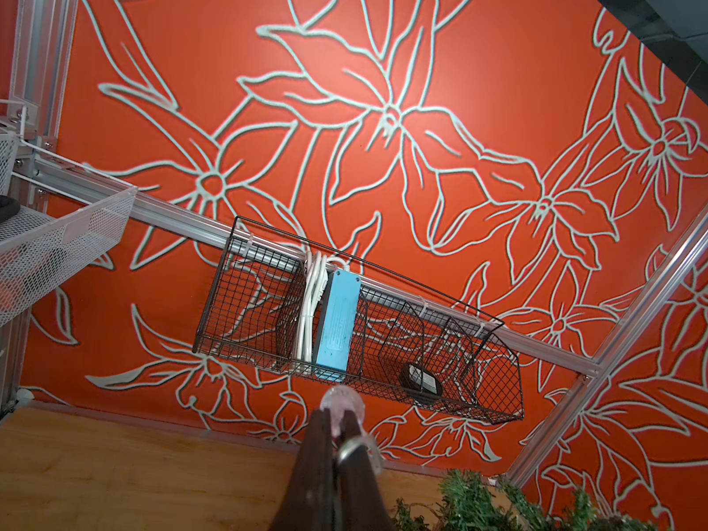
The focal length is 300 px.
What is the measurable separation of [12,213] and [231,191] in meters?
0.25

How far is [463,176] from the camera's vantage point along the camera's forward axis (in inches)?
21.23

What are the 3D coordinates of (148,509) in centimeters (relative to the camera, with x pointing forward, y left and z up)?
(45.0, 31.7, -35.0)

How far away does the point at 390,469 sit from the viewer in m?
0.73

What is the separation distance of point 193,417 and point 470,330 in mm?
583

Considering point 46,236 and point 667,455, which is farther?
point 667,455

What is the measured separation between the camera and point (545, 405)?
83.5cm

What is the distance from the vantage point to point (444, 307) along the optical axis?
63.3cm

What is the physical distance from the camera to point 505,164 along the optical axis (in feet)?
1.80

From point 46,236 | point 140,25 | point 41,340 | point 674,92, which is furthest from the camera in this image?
point 674,92

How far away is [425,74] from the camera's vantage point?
0.46 m

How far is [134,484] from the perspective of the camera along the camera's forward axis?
466mm

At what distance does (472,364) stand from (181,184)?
66.3 cm

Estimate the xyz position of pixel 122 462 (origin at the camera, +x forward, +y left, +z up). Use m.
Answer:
(0.482, 0.385, -0.306)

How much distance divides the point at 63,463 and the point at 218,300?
320 millimetres

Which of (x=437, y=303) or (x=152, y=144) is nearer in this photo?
(x=152, y=144)

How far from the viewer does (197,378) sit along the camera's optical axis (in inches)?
21.72

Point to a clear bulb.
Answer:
(342, 399)
